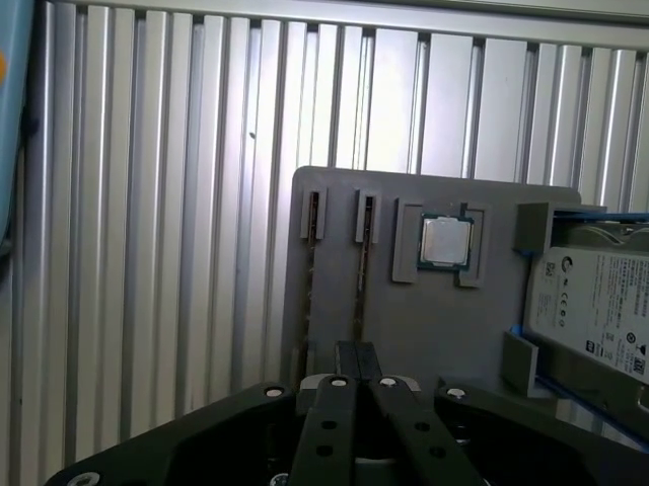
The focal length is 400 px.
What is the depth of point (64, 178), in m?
0.282
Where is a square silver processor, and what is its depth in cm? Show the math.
Pixel: (444, 235)
Edge pixels: (443, 266), (448, 216)
Span in pixels = sqrt((448 - 443)**2 + (266 - 216)**2) = 50 px
Real span ~ 3.4 cm
Distance = focal length * real span / span in pixels = 400 * 3.4 / 50 = 27.2 cm
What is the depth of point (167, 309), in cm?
29.1
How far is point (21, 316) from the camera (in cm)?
29.1
